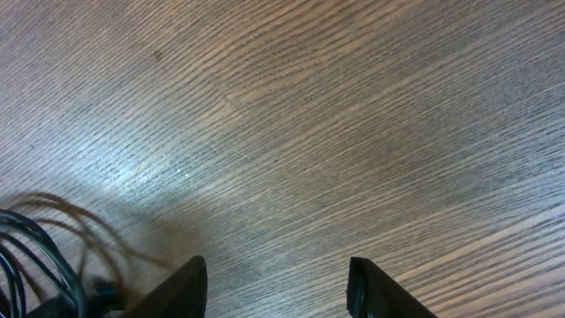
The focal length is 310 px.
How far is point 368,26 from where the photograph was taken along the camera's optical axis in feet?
0.490

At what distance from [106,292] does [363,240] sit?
6.67 inches

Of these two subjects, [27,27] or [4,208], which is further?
[4,208]

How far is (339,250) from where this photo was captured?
0.571 ft

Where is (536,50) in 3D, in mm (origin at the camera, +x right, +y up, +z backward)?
(116, 49, -140)

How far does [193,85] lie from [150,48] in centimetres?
3.0

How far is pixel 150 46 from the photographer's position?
167 millimetres

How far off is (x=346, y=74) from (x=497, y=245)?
118mm

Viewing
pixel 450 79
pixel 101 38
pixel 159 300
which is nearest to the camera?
pixel 159 300

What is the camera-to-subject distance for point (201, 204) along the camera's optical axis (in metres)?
0.182

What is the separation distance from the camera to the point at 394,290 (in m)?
0.071

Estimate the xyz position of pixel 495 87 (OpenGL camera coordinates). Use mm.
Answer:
(100, 34, -146)

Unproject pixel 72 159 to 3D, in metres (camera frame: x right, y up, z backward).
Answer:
(-0.127, 0.000, -0.189)

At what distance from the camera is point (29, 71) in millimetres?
181

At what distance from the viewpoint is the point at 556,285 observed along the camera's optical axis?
0.526 feet

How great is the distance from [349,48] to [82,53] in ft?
0.482

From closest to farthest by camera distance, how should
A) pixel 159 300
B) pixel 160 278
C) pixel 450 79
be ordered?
pixel 159 300 < pixel 450 79 < pixel 160 278

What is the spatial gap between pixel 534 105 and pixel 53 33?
0.253 meters

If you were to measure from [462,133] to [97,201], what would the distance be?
21.0 cm

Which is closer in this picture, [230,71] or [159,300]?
[159,300]

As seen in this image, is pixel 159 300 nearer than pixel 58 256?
Yes

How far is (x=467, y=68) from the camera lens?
0.146 m

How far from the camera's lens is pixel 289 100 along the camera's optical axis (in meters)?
0.162
